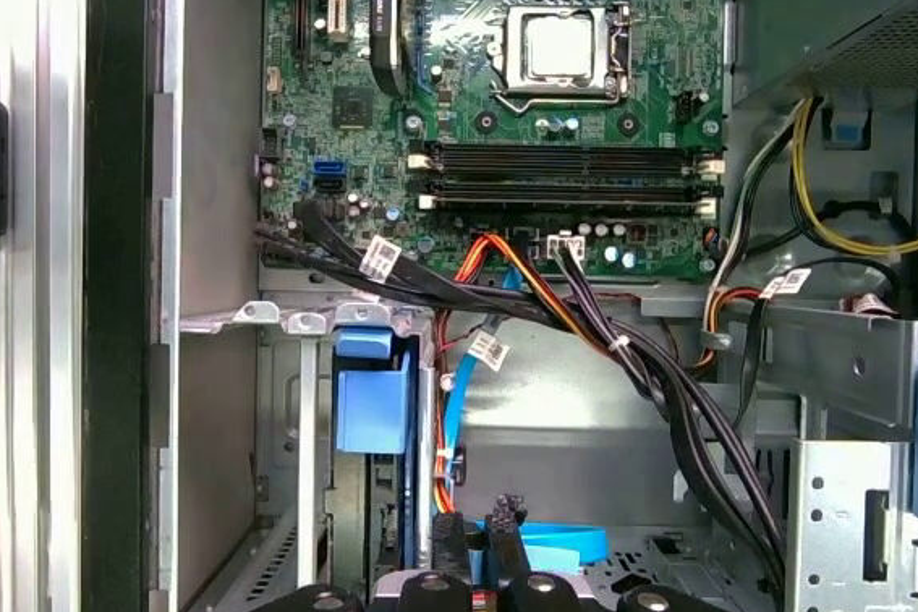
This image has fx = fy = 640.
<question>Which object lies further away from the lens, the blue latch @ column 374, row 400 or the motherboard @ column 493, row 60? Answer in a sentence.</question>
<answer>Of the blue latch @ column 374, row 400 and the motherboard @ column 493, row 60, the one sitting further away is the motherboard.</answer>
<question>To grasp the blue latch @ column 374, row 400, what opening width is needed? Answer in a sentence.</question>
<answer>The span of the blue latch @ column 374, row 400 from edge to edge is 2.3 cm.</answer>
